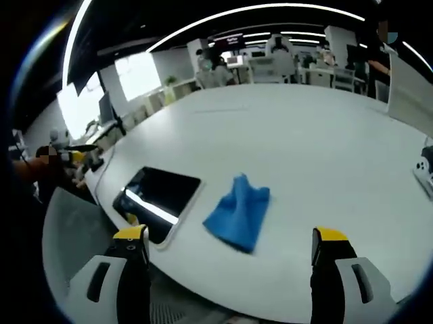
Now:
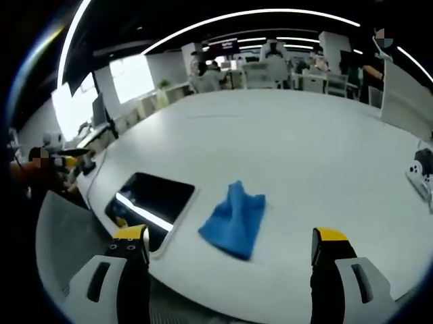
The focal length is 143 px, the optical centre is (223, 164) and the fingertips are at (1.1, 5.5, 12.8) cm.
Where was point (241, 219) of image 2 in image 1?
[245, 212]
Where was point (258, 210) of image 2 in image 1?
[262, 202]
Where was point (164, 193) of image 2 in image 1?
[171, 186]
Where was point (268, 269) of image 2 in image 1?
[270, 264]
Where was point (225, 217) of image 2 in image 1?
[229, 209]
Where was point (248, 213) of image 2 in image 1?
[252, 205]
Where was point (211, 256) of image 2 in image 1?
[214, 249]
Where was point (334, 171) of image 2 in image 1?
[339, 166]
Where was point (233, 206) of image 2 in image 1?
[237, 199]
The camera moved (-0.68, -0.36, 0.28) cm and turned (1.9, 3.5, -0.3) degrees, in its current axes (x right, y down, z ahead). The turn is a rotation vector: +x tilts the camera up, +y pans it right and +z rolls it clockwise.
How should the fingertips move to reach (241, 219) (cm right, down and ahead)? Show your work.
Same point in image 1: (245, 212)
Lens distortion: small
Without the rotation = (245, 212) rotated by (-1.9, -3.5, 0.3) degrees = (236, 217)
Disparity in x = 236 - 241 = -5 px, too small to triangulate
Estimated depth ~ 19.9 cm
Right of the camera ~ 2.7 cm
Down from the camera ~ 8.1 cm
From the fingertips = (right, down, depth) - fingertips = (2.7, 8.1, 19.9) - (1.1, 5.5, 12.8) = (1.6, 2.6, 7.1) cm
Is that point where the fingertips would close? no
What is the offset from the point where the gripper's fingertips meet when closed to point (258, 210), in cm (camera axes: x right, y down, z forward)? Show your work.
Same point in image 1: (262, 202)
Lens distortion: small
Without the rotation = (262, 202) rotated by (-1.9, -3.5, 0.3) degrees = (253, 207)
Disparity in x = 253 - 258 = -5 px, too small to triangulate
Estimated depth ~ 21.5 cm
Right of the camera ~ 5.5 cm
Down from the camera ~ 7.2 cm
From the fingertips = (right, down, depth) - fingertips = (5.5, 7.2, 21.5) - (1.1, 5.5, 12.8) = (4.4, 1.7, 8.7) cm
Is that point where the fingertips would close? no
